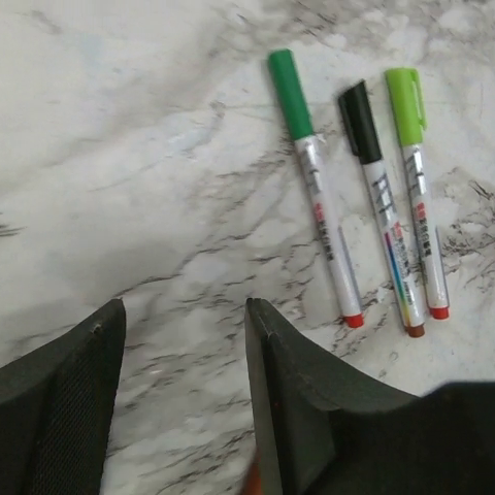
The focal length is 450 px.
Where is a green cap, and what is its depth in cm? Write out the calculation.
Position in the image: (401, 77)
Edge pixels: (400, 68), (415, 143)
Size in the image = √((415 - 400)² + (143 - 68)²) = 76 px
Real size ≈ 4.0 cm
Depth = focal length × real size / size in the image = 450 × 4.0 / 76 = 23.7 cm
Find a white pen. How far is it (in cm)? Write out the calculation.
Position in the image: (407, 107)
Edge pixels: (400, 68), (446, 318)
Size in the image = √((446 - 400)² + (318 - 68)²) = 254 px
Real size ≈ 13.9 cm
Depth = focal length × real size / size in the image = 450 × 13.9 / 254 = 24.6 cm
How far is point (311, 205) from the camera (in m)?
0.226
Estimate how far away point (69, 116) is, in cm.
18.1
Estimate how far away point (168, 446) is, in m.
0.202
